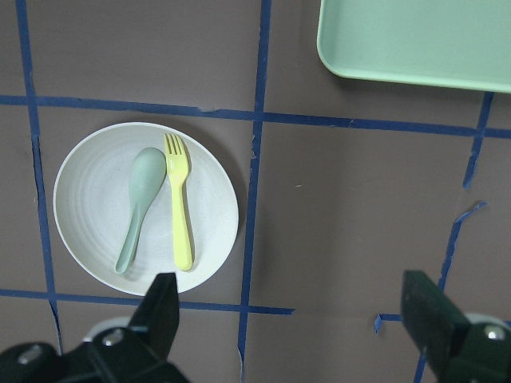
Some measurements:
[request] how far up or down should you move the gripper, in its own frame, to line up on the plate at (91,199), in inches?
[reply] Down by 0.9 in
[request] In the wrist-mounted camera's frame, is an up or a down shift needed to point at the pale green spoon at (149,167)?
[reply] Up
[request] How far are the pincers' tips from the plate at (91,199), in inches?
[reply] 12.9 in
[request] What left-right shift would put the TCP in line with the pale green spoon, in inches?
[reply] Left by 5.4 in
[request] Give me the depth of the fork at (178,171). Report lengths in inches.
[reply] 15.8 in
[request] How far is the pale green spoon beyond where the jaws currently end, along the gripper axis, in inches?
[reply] 9.7 in
